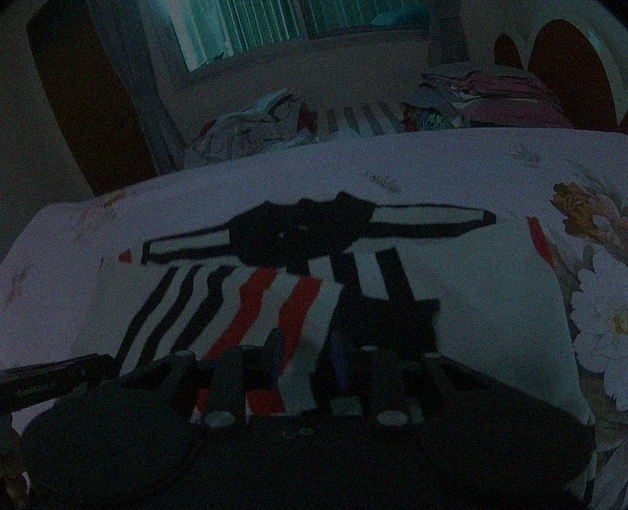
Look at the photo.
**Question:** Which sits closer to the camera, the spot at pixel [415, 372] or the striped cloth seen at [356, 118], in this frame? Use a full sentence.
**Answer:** Between the spot at pixel [415, 372] and the striped cloth seen at [356, 118], the one more in the foreground is the spot at pixel [415, 372].

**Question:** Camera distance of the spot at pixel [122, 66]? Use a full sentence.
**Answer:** From where the picture was taken, the spot at pixel [122, 66] is about 117.6 cm away.

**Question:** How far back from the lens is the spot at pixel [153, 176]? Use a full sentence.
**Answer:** The distance between the lens and the spot at pixel [153, 176] is 176.8 cm.

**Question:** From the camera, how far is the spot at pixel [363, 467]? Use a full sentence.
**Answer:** Measured from the camera, the spot at pixel [363, 467] is 4.3 cm away.

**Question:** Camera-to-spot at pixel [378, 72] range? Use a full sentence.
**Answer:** In camera coordinates, the spot at pixel [378, 72] has a depth of 137.9 cm.

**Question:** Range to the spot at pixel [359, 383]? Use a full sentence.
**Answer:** From the lens, the spot at pixel [359, 383] is about 8.7 cm away.

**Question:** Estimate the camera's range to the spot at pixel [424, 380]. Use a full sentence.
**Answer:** Measured from the camera, the spot at pixel [424, 380] is 8.0 cm away.

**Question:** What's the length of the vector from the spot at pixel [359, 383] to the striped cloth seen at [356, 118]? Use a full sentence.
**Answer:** The estimated distance from the striped cloth seen at [356, 118] to the spot at pixel [359, 383] is 148.4 cm.

